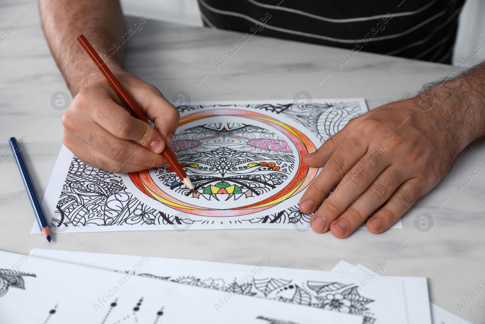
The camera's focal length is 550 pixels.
Need depth of the coloring page at pixel (213, 163) from the camera. Answer: Its depth is about 48.1 cm.
Report the depth value at the blue colored pencil at pixel (29, 189). Answer: It's 45.0 cm away.
distance camera the orange colored pencil at pixel (132, 106) Answer: Approximately 46.5 cm.
